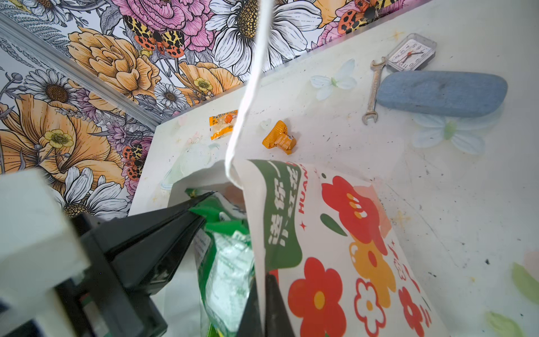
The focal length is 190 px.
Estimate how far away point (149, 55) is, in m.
0.599
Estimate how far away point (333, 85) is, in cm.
44.3
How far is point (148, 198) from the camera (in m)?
0.684
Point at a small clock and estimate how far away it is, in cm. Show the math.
Position in the image: (414, 50)
Edge pixels: (401, 42), (422, 65)
Apparent span = sqrt((422 - 401)**2 + (65 - 42)**2) = 31 px
Physical span ~ 6.0 cm
Depth = focal length * physical span / apparent span = 190 * 6.0 / 31 = 36.8 cm
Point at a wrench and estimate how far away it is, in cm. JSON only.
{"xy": [371, 115], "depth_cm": 36.8}
